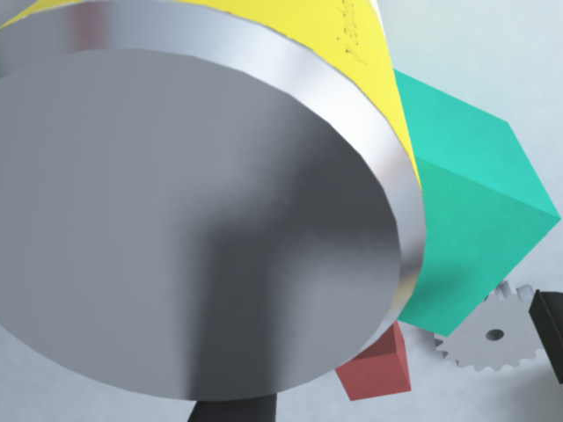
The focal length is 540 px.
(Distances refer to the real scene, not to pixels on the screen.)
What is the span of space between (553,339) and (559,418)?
0.201 metres

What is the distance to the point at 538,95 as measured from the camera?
17.3 cm

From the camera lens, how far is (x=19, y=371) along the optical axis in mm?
286

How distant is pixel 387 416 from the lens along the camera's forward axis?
11.43 inches

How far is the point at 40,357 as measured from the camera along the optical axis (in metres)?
0.277

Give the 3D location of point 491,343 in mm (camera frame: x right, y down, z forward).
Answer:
(94, 59, 237)

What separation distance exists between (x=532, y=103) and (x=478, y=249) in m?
0.062

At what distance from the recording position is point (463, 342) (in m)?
0.238

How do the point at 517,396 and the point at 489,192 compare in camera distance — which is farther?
the point at 517,396

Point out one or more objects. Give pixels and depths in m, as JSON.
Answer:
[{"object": "gear", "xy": [494, 331], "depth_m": 0.240}, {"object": "can", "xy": [182, 189], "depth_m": 0.070}, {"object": "cube", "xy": [467, 204], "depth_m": 0.137}]

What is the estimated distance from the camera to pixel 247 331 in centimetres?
8.6

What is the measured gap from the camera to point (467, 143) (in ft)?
0.491

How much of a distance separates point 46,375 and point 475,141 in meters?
0.247

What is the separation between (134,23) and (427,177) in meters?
0.091

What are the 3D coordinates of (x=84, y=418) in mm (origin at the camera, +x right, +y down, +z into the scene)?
(-111, 117, 310)

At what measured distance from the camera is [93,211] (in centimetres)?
7.3
